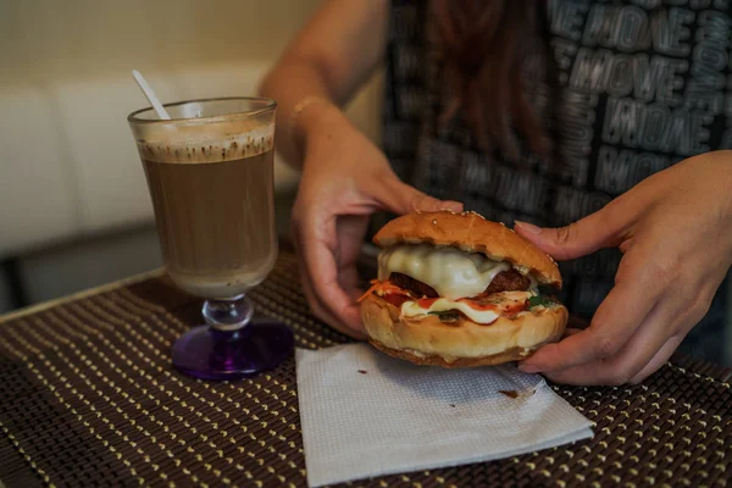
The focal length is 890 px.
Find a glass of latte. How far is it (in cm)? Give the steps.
Pixel: (217, 225)
Edges: (200, 100), (234, 376)
Size in pixels = sqrt((234 - 200)**2 + (376 - 100)**2) = 278 px
Real size ~ 15.5 cm
Depth = focal length * real size / size in pixels = 890 * 15.5 / 278 = 49.6 cm
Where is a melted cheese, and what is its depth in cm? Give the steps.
Pixel: (442, 269)
Edges: (378, 259), (508, 270)
Size in pixels = sqrt((508 - 378)**2 + (270 - 259)**2) = 130 px
Real size ~ 6.7 cm
Depth = focal length * real size / size in pixels = 890 * 6.7 / 130 = 45.9 cm
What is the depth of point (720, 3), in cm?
54.4
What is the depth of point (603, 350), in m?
0.441
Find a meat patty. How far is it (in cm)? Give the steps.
Pixel: (494, 286)
Edges: (392, 282), (530, 282)
Size in pixels = 530 - 392 = 138 px
Real size ~ 7.3 cm
Depth = focal length * real size / size in pixels = 890 * 7.3 / 138 = 47.1 cm
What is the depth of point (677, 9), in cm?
55.4
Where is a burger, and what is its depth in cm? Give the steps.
Pixel: (461, 292)
Edges: (371, 282), (566, 309)
Size in pixels = sqrt((566 - 371)**2 + (309 - 282)**2) = 197 px
Real size ~ 10.1 cm
Depth = focal length * real size / size in pixels = 890 * 10.1 / 197 = 45.6 cm
